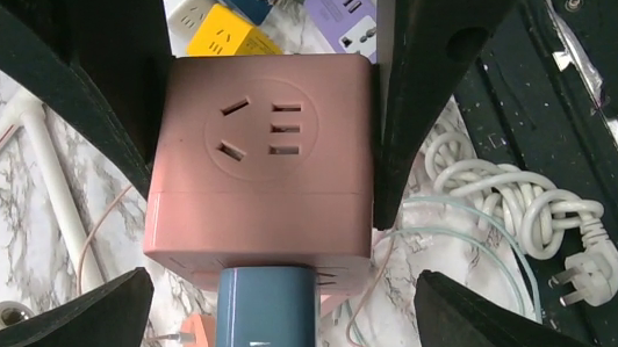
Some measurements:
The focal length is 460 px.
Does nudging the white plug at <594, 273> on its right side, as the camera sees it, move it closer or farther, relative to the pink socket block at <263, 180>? closer
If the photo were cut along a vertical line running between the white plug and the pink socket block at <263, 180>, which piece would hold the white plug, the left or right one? right
